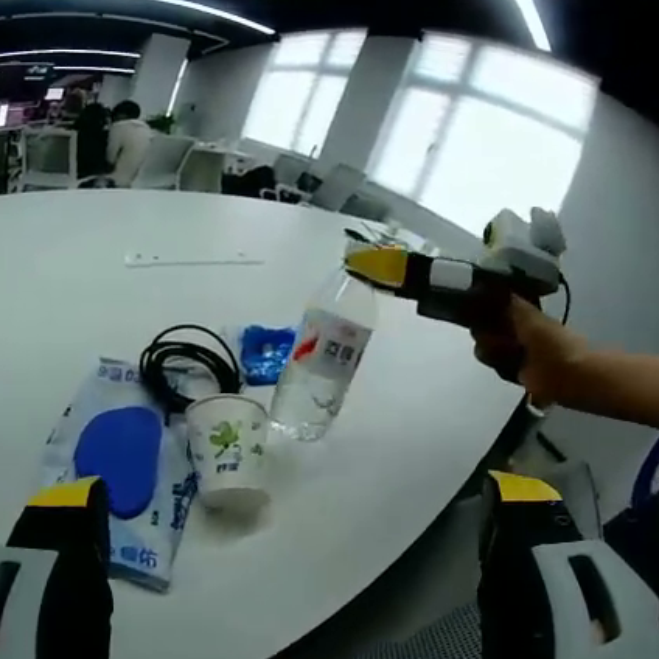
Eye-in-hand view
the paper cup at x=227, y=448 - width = 2.2 inches
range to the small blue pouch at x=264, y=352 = 16.6 inches
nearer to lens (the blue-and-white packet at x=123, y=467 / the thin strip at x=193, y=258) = The blue-and-white packet
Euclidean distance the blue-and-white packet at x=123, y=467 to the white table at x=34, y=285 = 14.0 inches
